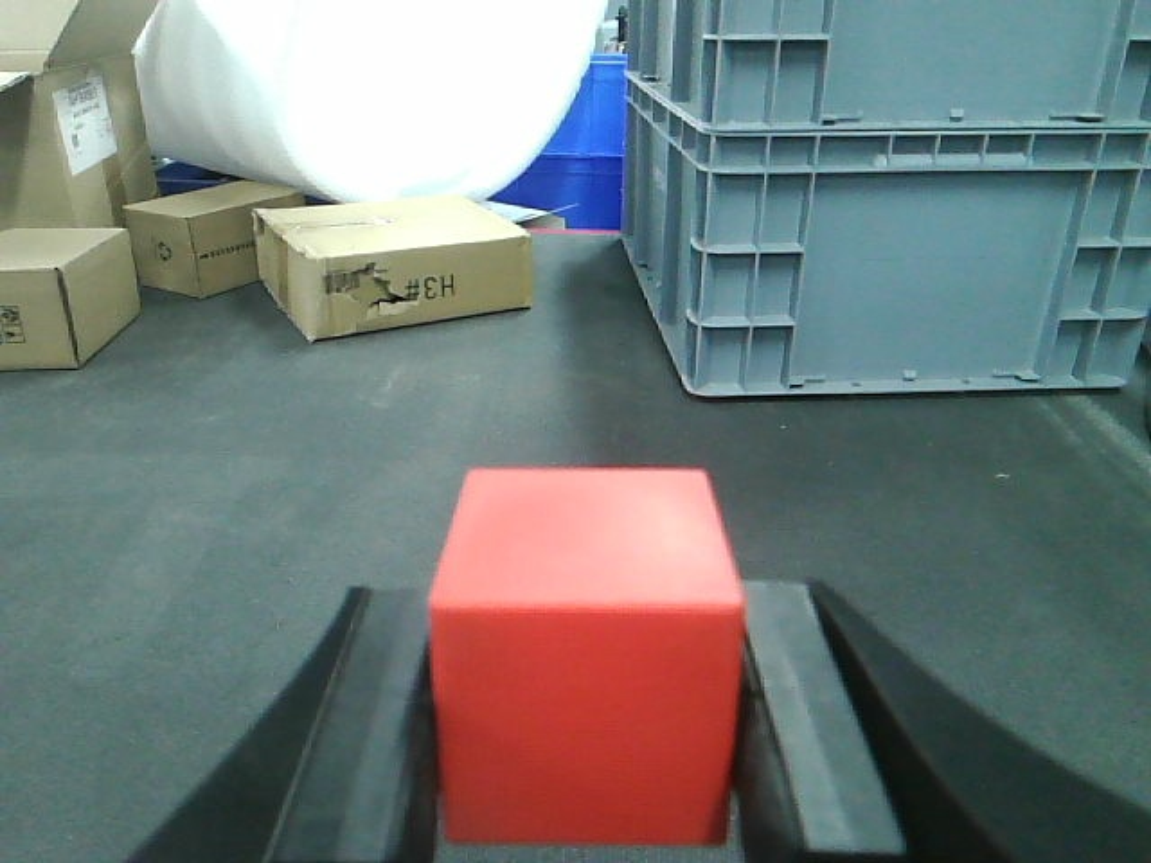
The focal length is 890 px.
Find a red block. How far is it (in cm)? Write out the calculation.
Pixel: (588, 592)
Edge pixels: (432, 657), (740, 657)
Apparent size = 740 - 432 = 308 px
Actual size ≈ 3.2 cm
Depth = focal length * actual size / apparent size = 890 * 3.2 / 308 = 9.2 cm
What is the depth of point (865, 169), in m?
0.730
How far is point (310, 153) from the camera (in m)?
1.124
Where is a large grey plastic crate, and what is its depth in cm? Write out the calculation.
Pixel: (824, 261)
Edge pixels: (881, 391), (893, 133)
Apparent size = sqrt((893 - 881)^2 + (391 - 133)^2) = 258 px
Actual size ≈ 22.9 cm
Depth = focal length * actual size / apparent size = 890 * 22.9 / 258 = 79.0 cm
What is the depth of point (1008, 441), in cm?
74.8
